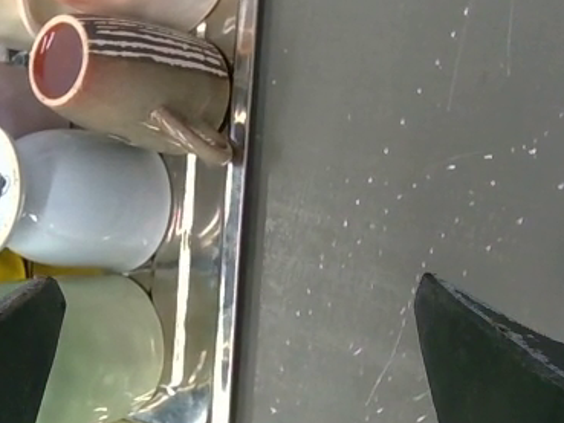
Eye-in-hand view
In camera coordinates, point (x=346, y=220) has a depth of 28.9 centimetres.
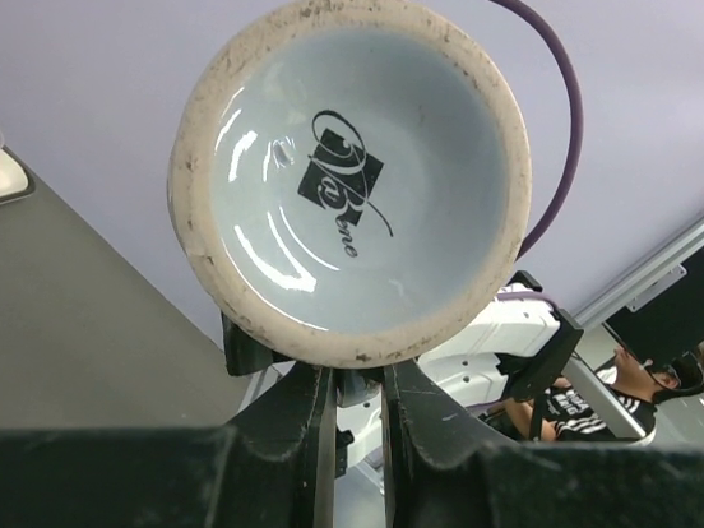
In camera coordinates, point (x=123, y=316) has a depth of 61.4 centimetres.
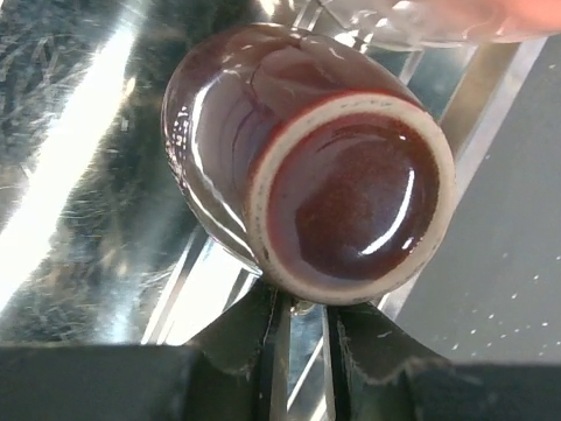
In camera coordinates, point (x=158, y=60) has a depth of 14.9 centimetres.
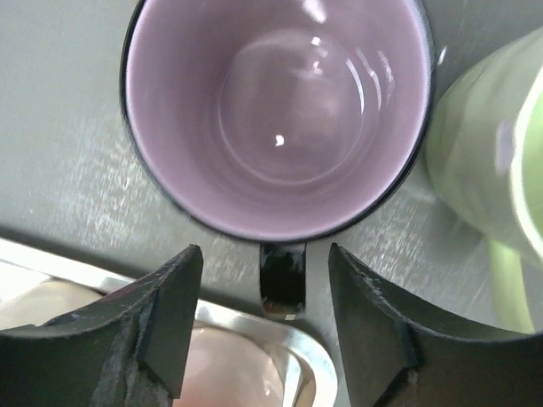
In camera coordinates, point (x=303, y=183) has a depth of 17.6 centimetres.
